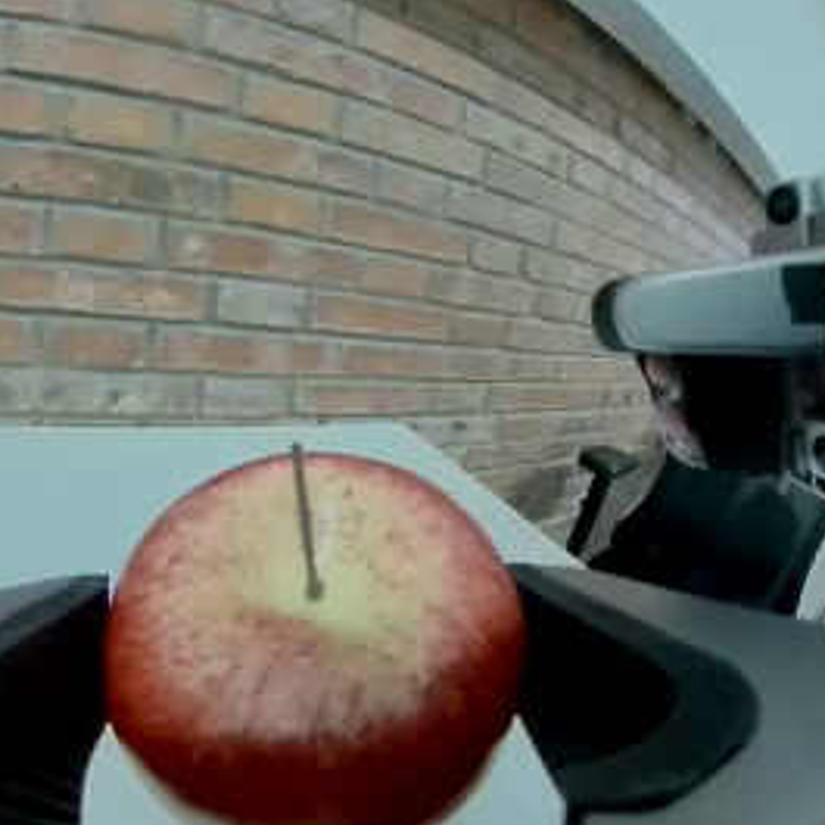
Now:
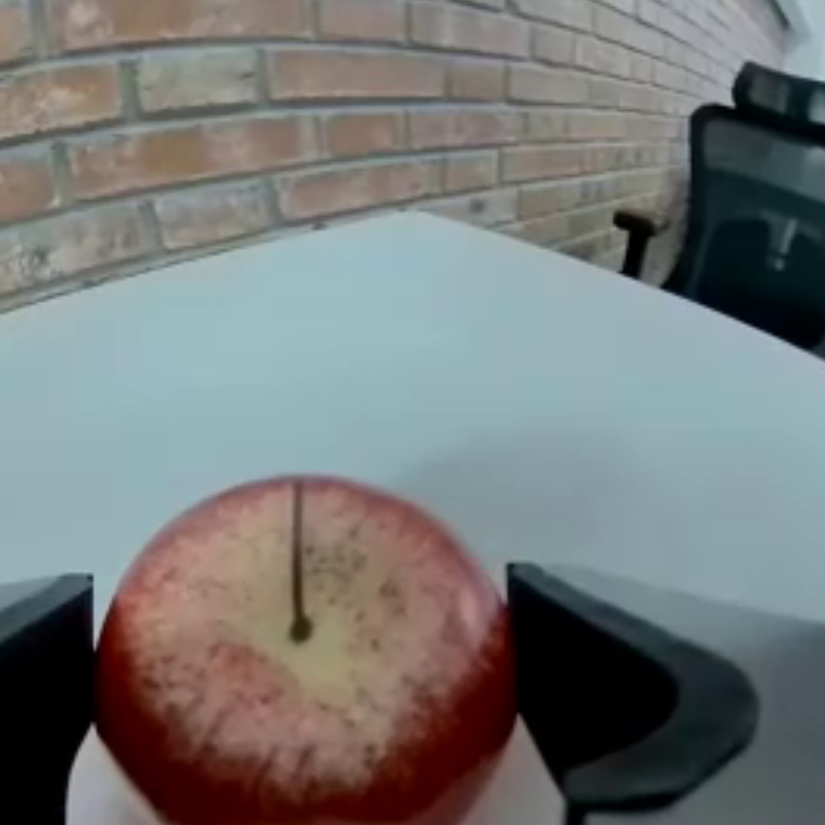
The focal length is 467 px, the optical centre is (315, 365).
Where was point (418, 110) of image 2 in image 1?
[423, 349]
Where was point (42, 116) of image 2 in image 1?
[146, 306]
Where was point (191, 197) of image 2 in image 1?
[233, 383]
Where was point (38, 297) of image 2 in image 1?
[104, 423]
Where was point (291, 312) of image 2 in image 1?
hidden
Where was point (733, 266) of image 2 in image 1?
[700, 504]
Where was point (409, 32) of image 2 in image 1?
[429, 291]
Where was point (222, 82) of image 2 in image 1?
[277, 310]
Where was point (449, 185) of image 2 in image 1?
[437, 407]
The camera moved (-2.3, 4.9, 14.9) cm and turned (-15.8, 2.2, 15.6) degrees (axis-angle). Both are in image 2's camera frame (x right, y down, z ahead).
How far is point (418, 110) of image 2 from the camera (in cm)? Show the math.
Match in image 1: (423, 349)
Lens distortion: too large to triangulate
Depth ≈ 48.2 cm
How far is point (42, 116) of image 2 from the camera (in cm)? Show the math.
Match in image 1: (146, 306)
Lens distortion: too large to triangulate
Depth ≈ 29.6 cm
